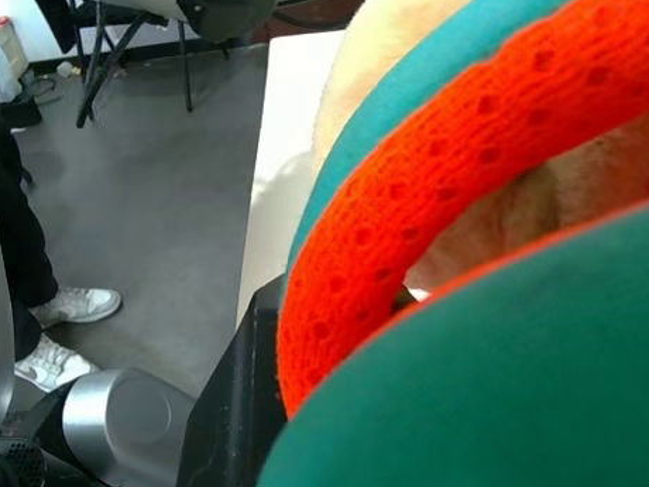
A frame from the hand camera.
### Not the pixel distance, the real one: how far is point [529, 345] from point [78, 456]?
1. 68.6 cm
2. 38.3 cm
2.

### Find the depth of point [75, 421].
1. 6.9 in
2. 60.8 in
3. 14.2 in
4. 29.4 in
3.

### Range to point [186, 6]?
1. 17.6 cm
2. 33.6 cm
2.

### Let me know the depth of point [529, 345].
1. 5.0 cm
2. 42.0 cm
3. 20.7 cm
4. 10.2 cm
1.

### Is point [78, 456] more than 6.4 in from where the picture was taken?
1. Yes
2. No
1.

